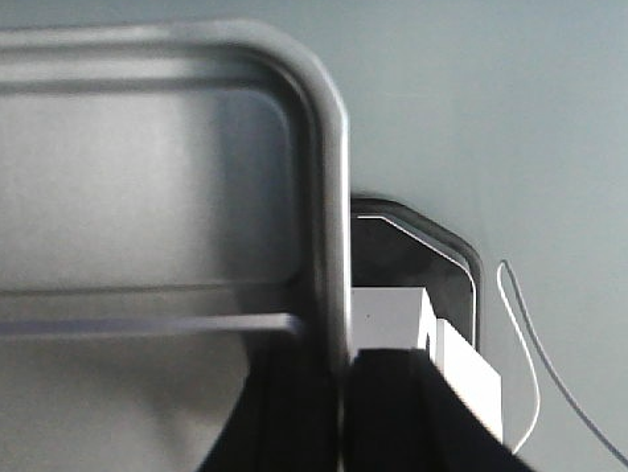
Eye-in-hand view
> How far off is the spot at x=444, y=45 from whoever took this picture? Use centimetres.
roughly 91.2 centimetres
> Depth estimate for the spot at x=216, y=425, please. Use centimetres.
roughly 15.6 centimetres
> How far does the spot at x=496, y=164 lie from the point of view of this shot? Use centimetres.
roughly 92.8 centimetres
> In this photo, does the spot at x=105, y=48 lie less than 30 centimetres from the point the shot was taken from?
yes
> How far is the spot at x=276, y=9 from me, looking through this camera? Use centimetres.
roughly 111.2 centimetres
> Range to the spot at x=142, y=261? Use centimetres.
roughly 14.0 centimetres
